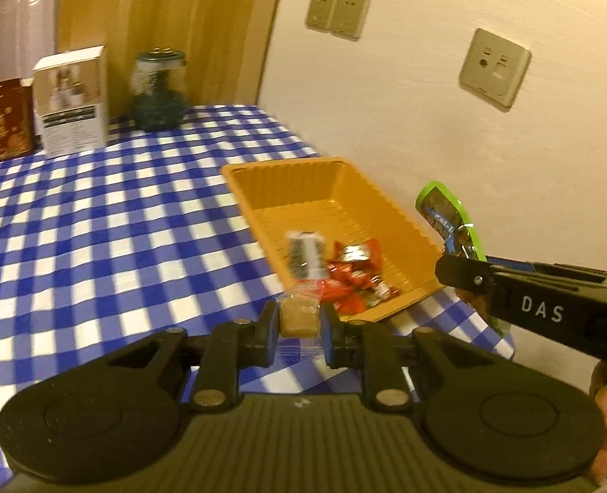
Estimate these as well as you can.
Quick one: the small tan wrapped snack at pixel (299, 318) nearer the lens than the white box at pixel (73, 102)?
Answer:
Yes.
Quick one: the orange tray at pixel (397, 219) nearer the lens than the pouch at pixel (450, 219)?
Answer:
No.
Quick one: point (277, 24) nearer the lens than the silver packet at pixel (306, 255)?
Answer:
No.
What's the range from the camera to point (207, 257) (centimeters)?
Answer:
Around 36cm.
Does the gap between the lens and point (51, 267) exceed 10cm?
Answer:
Yes.
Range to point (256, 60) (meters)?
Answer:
Around 0.68m.
